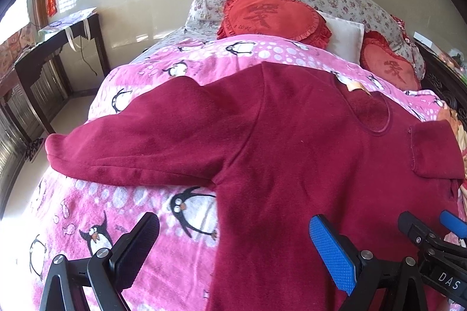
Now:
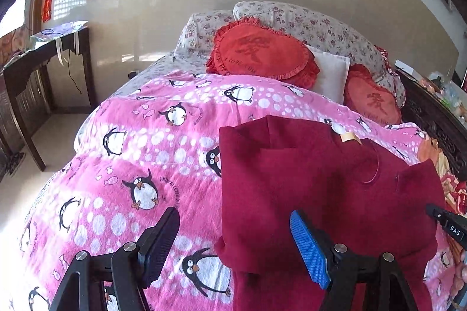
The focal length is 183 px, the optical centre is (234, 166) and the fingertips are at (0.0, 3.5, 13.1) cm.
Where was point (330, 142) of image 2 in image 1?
[334, 90]
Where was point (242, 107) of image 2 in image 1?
[242, 59]
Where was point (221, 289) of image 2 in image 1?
[207, 231]
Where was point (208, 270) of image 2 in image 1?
[196, 210]
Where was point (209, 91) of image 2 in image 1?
[211, 49]
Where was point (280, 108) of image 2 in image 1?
[281, 58]
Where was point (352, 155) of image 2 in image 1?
[359, 104]
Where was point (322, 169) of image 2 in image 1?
[325, 116]
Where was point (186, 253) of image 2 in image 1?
[175, 191]
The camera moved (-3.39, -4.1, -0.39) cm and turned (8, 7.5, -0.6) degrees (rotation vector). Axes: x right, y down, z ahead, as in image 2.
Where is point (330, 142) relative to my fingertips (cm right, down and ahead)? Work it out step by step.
Match in image 1: (334, 90)
Lens distortion: too large to triangulate
Estimated depth ≈ 24.5 cm
Right of the camera ≈ 14.4 cm
Down from the camera ≈ -3.6 cm
From the fingertips = (right, down, depth) - fingertips = (14.4, -3.6, 24.5) - (0.0, 3.5, 13.1) = (14.4, -7.1, 11.4) cm
Between the fingers? no
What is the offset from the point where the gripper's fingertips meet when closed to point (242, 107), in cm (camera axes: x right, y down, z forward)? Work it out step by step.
Match in image 1: (242, 59)
Lens distortion: large, but it has little effect on this depth
With the camera's turn undone = (242, 59) rotated by (-8, -7.5, 0.6) degrees = (219, 91)
Shift in x = 219 - 242 = -23 px
Pixels from centre = 219 - 234 = -15 px
Depth = (focal length * move right - pixels from centre * move ahead) / shift = (183 * (-3.39) - (-15) * (-0.39)) / (-23) = (-620.37 - 5.85) / (-23) = -626.22 / (-23) = 27.2 cm
Right of the camera ≈ 1.3 cm
Down from the camera ≈ -9.1 cm
From the fingertips = (right, down, depth) - fingertips = (1.3, -9.1, 27.2) - (0.0, 3.5, 13.1) = (1.3, -12.6, 14.1) cm
Between the fingers? no
